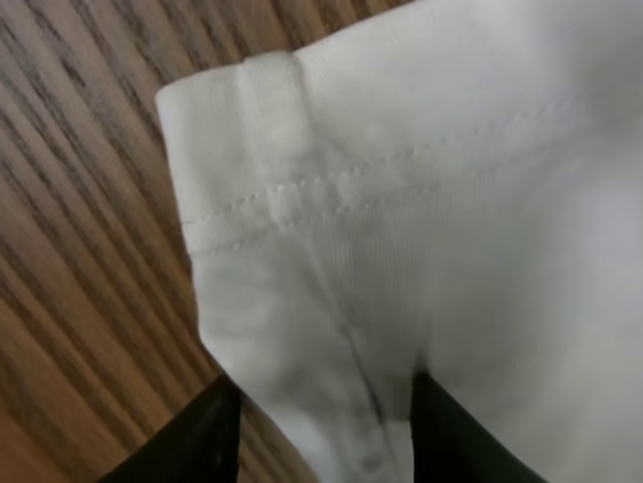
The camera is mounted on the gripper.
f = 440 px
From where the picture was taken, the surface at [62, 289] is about 94 mm away.
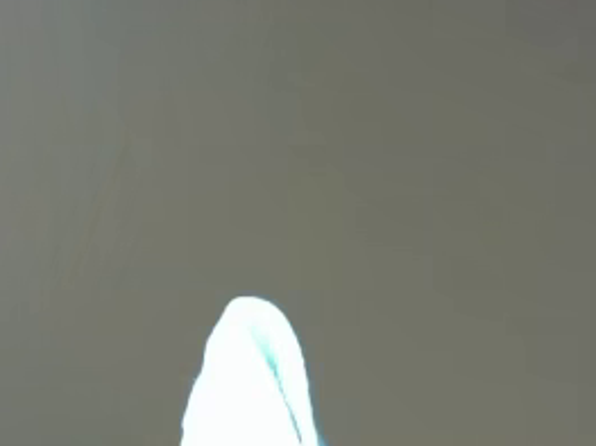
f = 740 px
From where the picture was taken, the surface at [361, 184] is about 561 mm away.
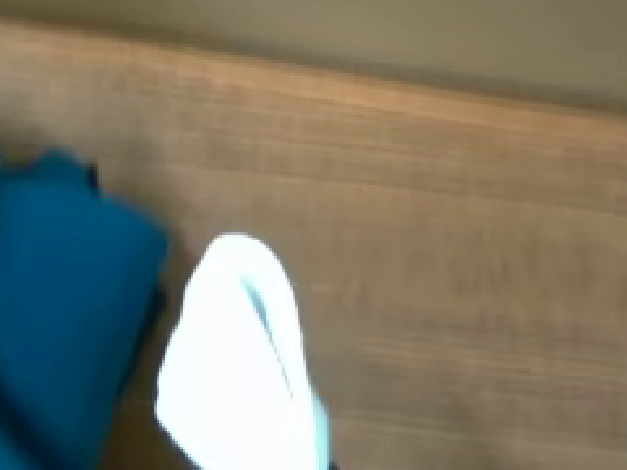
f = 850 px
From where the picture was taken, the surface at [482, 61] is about 246 mm away.
